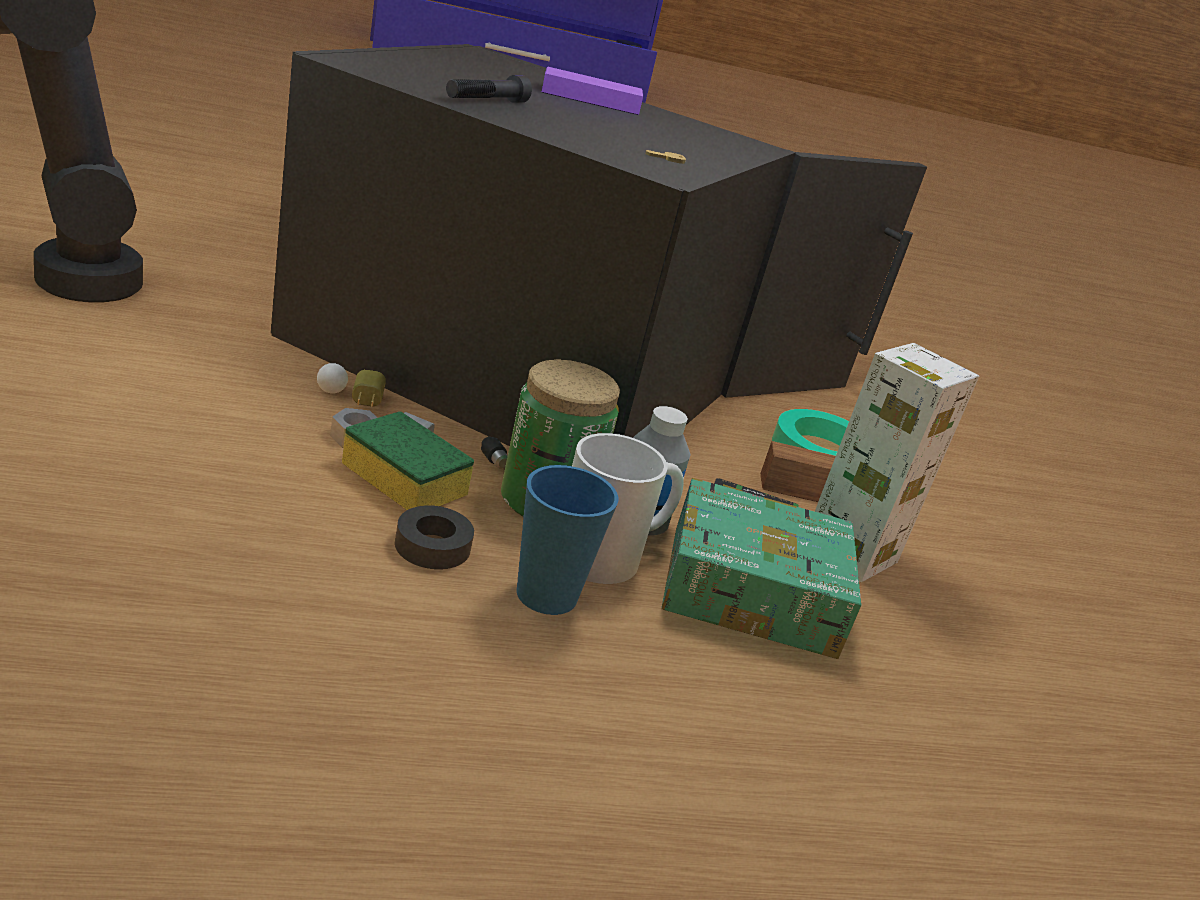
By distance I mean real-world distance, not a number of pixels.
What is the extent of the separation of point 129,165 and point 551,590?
1044mm

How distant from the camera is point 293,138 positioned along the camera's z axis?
100.6 cm

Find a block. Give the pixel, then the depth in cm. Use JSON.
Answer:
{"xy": [592, 90], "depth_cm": 106.9}

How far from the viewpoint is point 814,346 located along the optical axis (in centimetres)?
126.0

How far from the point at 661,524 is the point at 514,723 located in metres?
0.262

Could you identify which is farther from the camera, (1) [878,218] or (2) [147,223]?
(2) [147,223]

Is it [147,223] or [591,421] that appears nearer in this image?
[591,421]

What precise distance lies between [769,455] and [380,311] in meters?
0.412

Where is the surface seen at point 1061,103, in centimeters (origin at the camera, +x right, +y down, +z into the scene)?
(174.4, -131.0, 396.8)

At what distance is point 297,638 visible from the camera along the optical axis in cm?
72.1

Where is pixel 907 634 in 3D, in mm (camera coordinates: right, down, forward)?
(261, 156, 889)

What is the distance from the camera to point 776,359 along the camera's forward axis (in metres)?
1.236

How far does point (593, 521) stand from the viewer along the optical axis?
29.81 inches

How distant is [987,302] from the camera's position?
1.829m

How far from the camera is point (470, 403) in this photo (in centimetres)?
102.0

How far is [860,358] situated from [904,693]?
0.713 m

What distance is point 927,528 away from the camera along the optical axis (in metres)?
1.061

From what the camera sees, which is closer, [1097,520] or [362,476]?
[362,476]

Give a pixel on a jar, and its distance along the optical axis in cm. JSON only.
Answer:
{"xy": [556, 420], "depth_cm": 85.7}
